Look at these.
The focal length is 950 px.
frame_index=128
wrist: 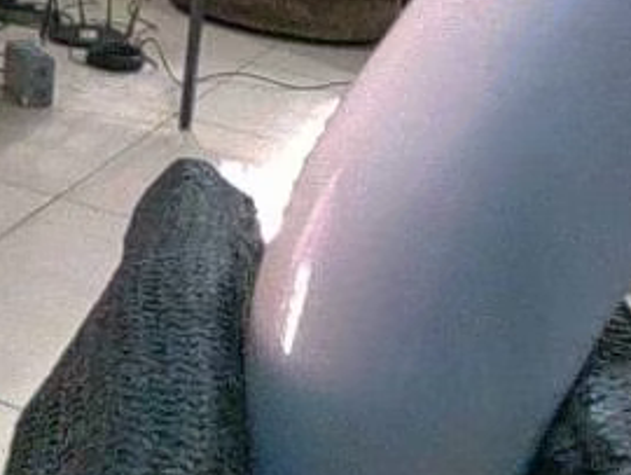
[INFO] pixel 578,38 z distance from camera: 6.2 centimeters
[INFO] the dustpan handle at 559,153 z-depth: 6.2 centimeters
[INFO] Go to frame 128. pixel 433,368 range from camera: 6.3 centimeters
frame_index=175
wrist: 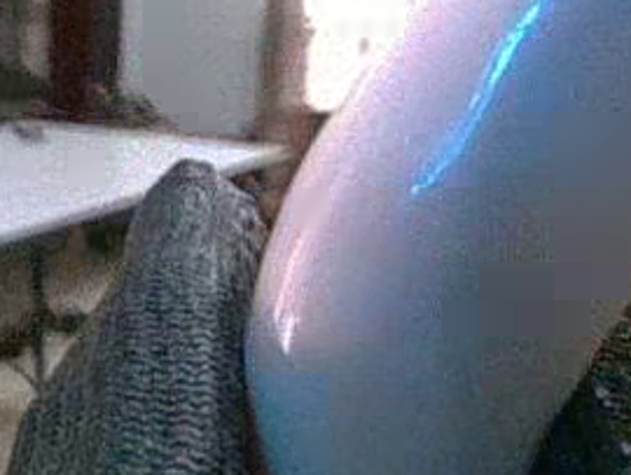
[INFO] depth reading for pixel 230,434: 6.5 centimeters
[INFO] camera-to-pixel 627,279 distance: 6.6 centimeters
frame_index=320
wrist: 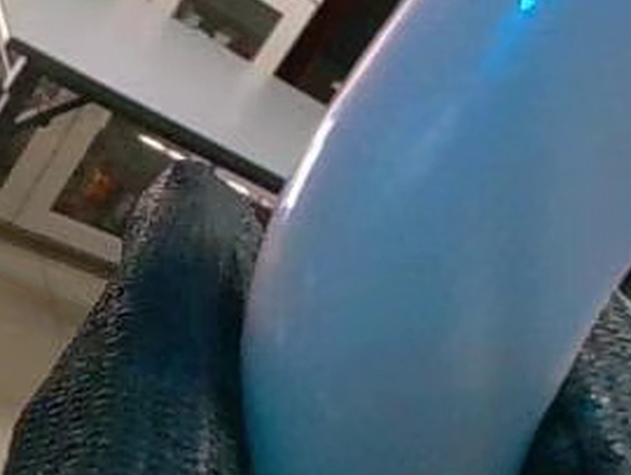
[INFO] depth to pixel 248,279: 7.3 centimeters
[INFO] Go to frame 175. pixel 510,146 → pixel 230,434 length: 2.6 centimeters
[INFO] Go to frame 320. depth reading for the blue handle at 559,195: 6.1 centimeters
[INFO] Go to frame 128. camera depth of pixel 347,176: 6.8 centimeters
